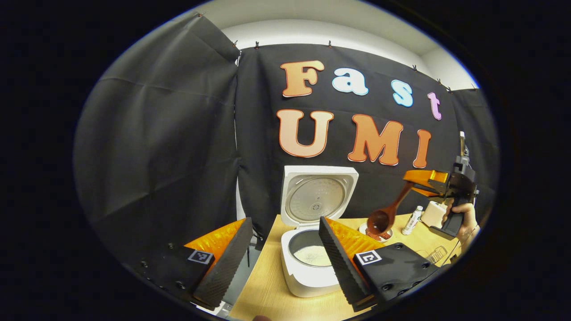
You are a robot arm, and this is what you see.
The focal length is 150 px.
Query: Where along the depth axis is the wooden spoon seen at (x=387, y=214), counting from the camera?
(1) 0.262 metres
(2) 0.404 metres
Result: 1
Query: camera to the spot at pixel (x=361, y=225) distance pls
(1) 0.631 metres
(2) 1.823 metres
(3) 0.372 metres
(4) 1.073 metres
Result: 1
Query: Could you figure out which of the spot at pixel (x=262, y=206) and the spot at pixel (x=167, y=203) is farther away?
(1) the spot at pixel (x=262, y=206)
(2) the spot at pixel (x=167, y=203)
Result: 1
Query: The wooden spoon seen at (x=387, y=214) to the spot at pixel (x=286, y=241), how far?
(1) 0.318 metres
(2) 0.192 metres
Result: 1
